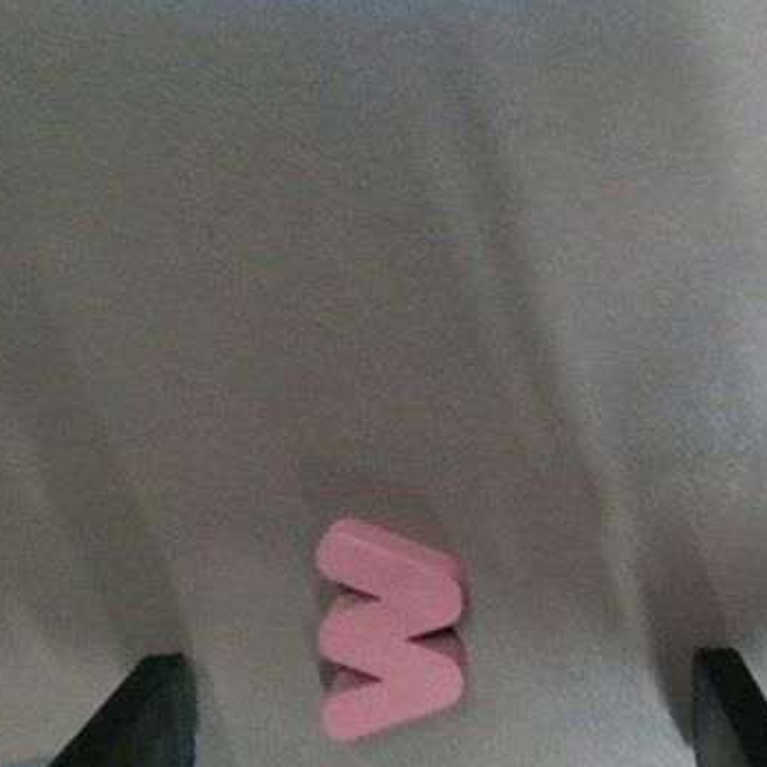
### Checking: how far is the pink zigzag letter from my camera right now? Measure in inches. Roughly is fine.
6 inches

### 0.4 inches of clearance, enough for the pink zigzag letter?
No

